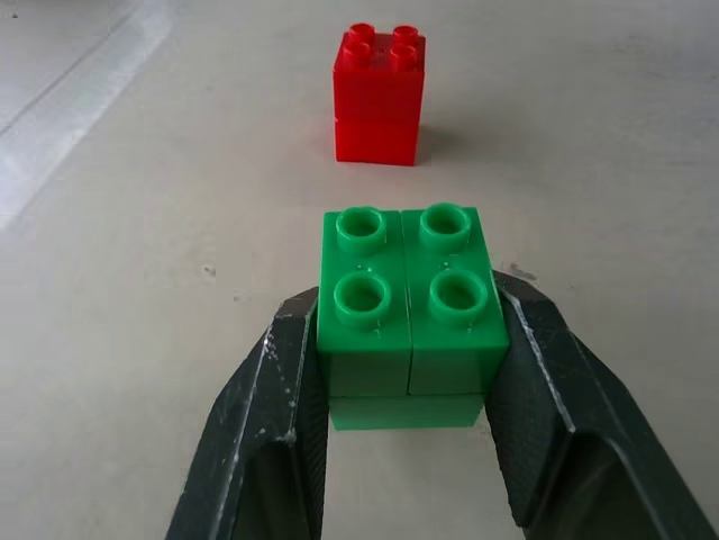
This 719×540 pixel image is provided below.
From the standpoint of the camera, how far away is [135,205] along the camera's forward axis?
6.24 inches

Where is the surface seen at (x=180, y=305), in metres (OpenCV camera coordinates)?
(-0.053, 0.010, 0.131)

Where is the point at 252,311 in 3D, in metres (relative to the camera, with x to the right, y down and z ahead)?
(-0.031, 0.011, 0.129)

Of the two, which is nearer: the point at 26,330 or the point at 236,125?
the point at 26,330

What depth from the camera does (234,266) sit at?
0.461 feet

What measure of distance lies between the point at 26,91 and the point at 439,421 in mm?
241

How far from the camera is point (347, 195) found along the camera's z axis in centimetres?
16.2

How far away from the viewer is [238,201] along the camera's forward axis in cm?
15.8

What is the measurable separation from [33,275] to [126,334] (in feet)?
0.144

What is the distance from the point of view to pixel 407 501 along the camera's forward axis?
0.273 feet

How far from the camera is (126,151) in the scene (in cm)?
17.8

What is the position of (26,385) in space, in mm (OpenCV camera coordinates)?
(-89, 30, 116)

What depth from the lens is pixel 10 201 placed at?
0.160 m

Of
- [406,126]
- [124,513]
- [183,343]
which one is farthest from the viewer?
[406,126]

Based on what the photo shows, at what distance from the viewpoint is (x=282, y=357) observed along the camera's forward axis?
69 millimetres

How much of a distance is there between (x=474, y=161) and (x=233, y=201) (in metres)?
0.093

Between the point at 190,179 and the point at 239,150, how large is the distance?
0.075 ft

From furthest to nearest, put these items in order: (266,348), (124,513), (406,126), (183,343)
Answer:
(406,126) → (183,343) → (124,513) → (266,348)

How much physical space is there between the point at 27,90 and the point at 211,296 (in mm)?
166

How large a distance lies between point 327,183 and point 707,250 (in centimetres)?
12.8

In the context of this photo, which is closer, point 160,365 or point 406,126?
point 160,365

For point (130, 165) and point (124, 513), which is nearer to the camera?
point (124, 513)

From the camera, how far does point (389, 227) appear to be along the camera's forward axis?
9.1 centimetres
